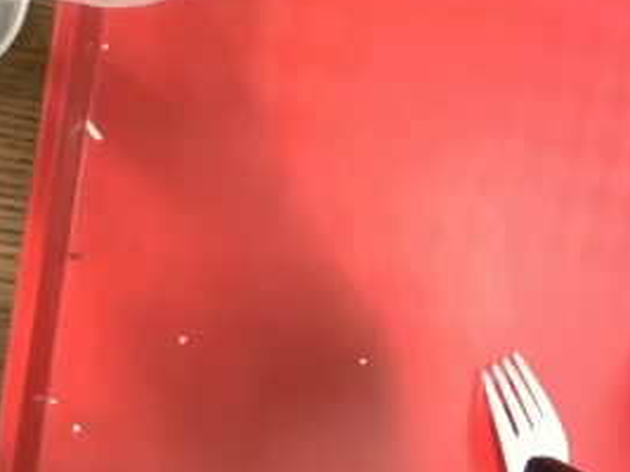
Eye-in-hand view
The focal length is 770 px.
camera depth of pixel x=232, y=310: 21cm
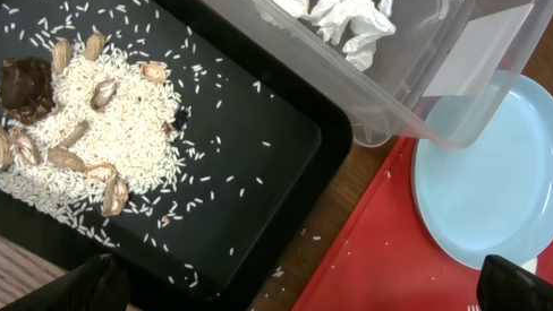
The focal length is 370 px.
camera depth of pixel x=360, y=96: 23cm
